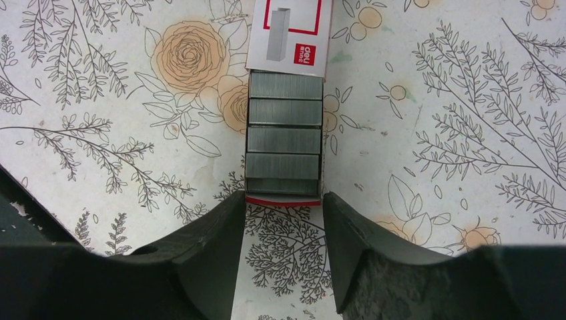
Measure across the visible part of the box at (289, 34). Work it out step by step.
Actual span ≈ 3.8 cm
Endpoints: (251, 30), (328, 38)
Apparent span = sqrt((328 - 251)^2 + (38 - 30)^2) = 77 px
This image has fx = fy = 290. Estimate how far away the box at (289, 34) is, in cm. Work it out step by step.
Depth = focal length * actual span / apparent span = 290 * 3.8 / 77 = 14.3 cm
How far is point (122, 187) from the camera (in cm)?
15.4
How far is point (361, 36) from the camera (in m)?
0.15
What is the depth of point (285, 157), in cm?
14.2
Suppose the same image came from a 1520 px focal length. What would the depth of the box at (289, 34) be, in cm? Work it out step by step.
Depth = focal length * actual span / apparent span = 1520 * 3.8 / 77 = 75.0 cm
